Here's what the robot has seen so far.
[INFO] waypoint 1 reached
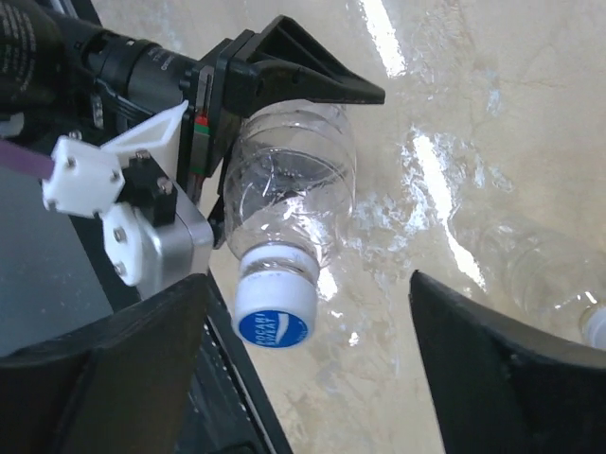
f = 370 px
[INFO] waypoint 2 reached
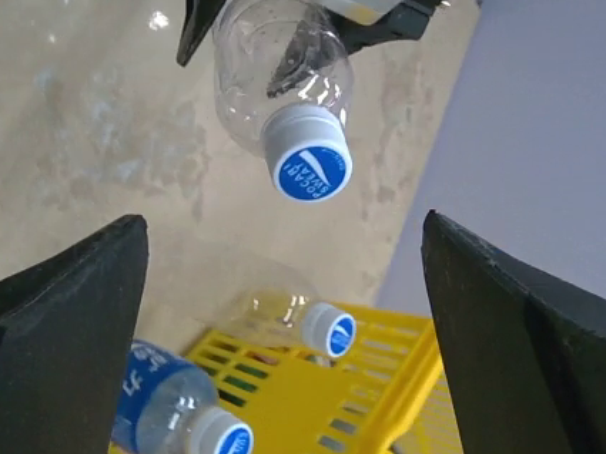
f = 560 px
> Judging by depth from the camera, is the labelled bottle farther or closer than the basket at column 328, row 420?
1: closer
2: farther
1
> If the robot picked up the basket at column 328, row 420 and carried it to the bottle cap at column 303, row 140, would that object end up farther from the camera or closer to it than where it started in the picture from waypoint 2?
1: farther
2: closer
2
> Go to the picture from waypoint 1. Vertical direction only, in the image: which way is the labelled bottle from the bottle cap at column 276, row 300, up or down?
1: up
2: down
1
